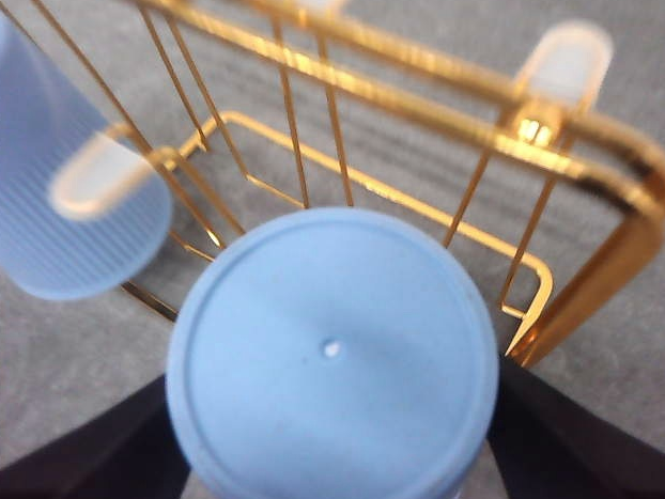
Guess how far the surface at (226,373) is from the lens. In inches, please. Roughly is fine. I'd estimate 3 in.
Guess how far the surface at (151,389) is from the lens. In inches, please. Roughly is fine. I'd estimate 4 in.
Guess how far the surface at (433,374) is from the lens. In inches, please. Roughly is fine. I'd estimate 3 in.
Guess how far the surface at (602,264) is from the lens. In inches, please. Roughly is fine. I'd estimate 4 in.
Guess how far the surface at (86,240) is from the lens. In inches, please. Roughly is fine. I'd estimate 8 in.
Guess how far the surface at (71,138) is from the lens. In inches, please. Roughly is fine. I'd estimate 7 in.
